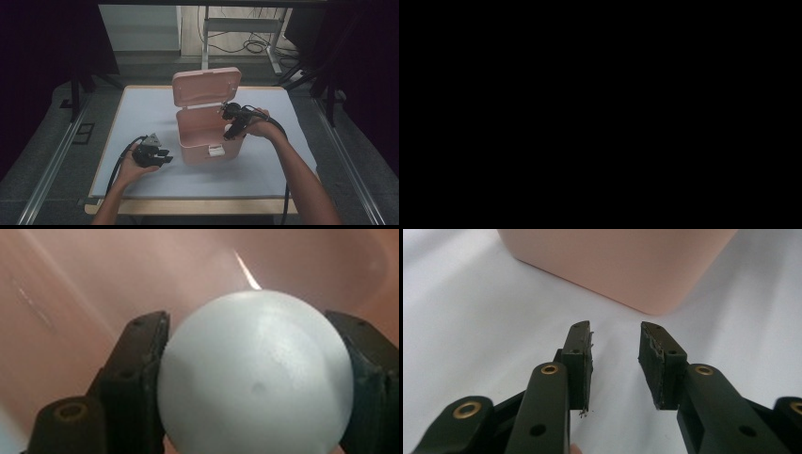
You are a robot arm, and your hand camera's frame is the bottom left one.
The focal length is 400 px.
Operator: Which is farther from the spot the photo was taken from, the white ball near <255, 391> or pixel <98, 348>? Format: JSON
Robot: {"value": "pixel <98, 348>"}
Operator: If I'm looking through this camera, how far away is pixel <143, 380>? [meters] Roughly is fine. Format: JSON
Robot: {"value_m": 0.08}
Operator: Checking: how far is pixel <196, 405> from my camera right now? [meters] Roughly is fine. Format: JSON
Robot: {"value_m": 0.08}
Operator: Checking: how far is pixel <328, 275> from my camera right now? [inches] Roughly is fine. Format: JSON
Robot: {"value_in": 8}
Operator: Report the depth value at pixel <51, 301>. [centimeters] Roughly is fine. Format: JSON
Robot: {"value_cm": 21}
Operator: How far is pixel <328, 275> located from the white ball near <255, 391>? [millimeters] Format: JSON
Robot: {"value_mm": 148}
